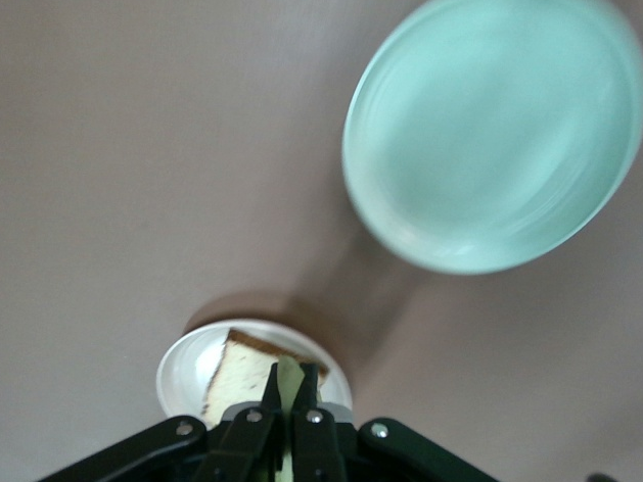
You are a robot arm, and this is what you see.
(1) Am I right that the point at (419,384) is closer to the camera than the point at (164,111), or not? Yes or no?
Solution: no
(2) Tell me the distance between the point at (164,111) and the point at (579,371).
Solution: It's about 446 millimeters.
(3) How far does the camera sit from the point at (603,406)?
Solution: Approximately 398 millimeters.
(4) Estimate the camera's range to the point at (296,384).
Solution: That's 139 millimeters.
(5) Along the viewing direction, how far away is the point at (502,35)?
Solution: 258 millimeters, roughly.
(6) How far is the point at (579,371) from me, looking through this camera?
Solution: It's about 381 millimeters away.
(7) How far is the point at (464,119) from me, looking through this camera?
Solution: It's 285 millimeters away.
